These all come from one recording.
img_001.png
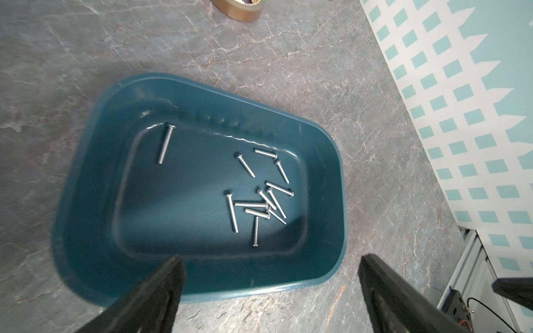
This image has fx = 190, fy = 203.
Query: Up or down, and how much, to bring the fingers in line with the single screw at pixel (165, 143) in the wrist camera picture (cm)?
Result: 1.5 centimeters up
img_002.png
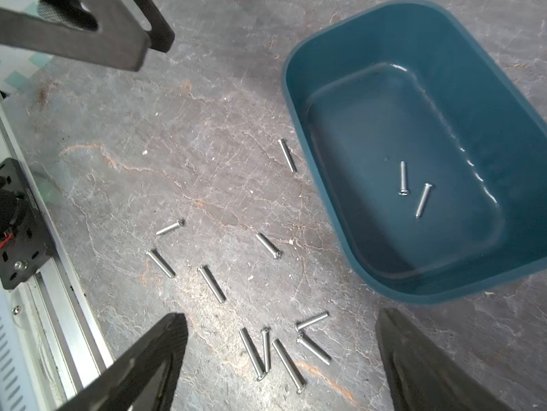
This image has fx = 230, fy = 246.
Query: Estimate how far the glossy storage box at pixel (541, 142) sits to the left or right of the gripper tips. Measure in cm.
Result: 18.9 centimeters right
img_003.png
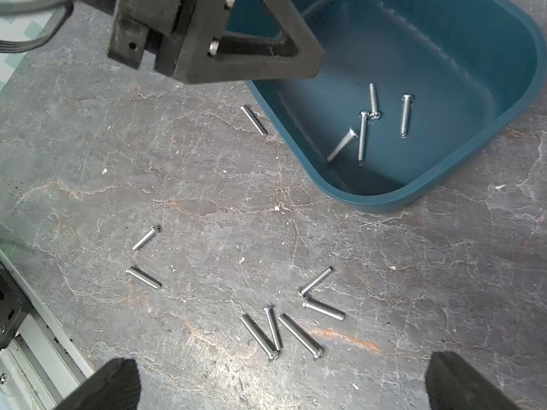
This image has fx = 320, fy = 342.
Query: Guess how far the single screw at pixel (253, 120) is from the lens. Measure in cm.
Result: roughly 33.6 centimeters
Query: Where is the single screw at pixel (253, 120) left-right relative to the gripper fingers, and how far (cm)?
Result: 3.3 centimeters left
